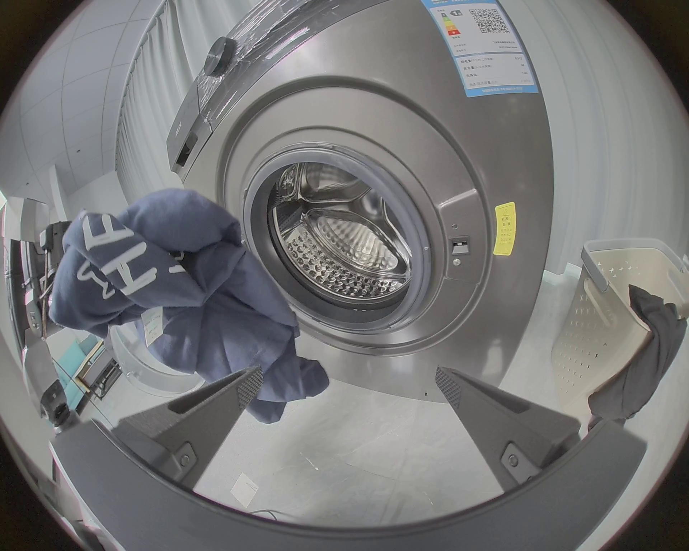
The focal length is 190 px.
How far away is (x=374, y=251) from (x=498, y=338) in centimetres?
42.4

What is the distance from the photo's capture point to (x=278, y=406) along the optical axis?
9.48 inches

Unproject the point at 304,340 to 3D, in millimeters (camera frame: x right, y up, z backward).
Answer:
(-112, -179, -479)

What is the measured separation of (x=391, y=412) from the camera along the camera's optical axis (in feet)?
1.455

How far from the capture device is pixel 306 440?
17.18 inches

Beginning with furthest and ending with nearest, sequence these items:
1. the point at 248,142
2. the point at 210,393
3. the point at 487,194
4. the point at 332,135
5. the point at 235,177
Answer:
1. the point at 235,177
2. the point at 248,142
3. the point at 332,135
4. the point at 487,194
5. the point at 210,393

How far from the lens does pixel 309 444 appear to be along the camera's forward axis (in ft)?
1.389

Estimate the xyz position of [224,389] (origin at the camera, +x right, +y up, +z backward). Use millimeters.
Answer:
(-51, -48, -62)

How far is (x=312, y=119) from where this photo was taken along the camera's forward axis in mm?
164

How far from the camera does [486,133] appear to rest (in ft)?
0.350

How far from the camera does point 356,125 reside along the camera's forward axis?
0.154 m

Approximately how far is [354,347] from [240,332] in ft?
0.855

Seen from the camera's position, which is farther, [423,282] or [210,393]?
[423,282]

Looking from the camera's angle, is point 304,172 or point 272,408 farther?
point 304,172

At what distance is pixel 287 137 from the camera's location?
7.44 inches

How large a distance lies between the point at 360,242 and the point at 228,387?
552 millimetres

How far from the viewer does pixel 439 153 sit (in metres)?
0.138

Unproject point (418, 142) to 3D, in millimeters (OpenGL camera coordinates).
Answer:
(66, 120, -140)

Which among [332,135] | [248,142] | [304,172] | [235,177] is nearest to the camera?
[332,135]

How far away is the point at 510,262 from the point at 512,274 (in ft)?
0.056

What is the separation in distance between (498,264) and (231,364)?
0.314 metres

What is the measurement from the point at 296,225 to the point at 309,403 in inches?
23.51

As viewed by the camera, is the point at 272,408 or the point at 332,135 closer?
the point at 332,135
